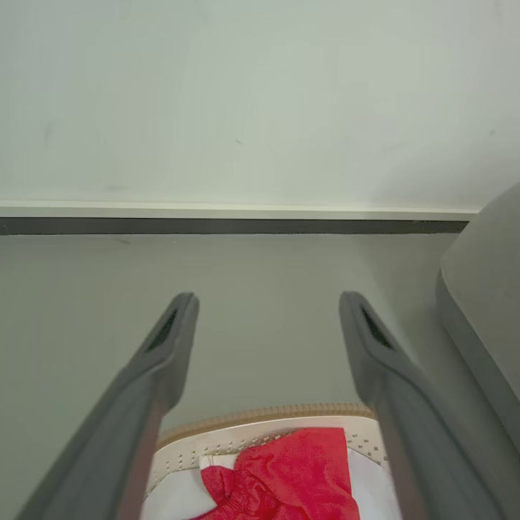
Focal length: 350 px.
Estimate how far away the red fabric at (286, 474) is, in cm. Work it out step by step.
Physical span ≈ 15.2 cm
Endpoints: (201, 474), (349, 474)
Apparent span = 349 - 201 = 148 px
Distance from the camera = focal length × physical span / apparent span = 350 × 15.2 / 148 = 35.9 cm
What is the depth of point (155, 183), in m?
0.594
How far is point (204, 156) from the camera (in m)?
0.574
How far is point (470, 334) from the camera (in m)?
0.528
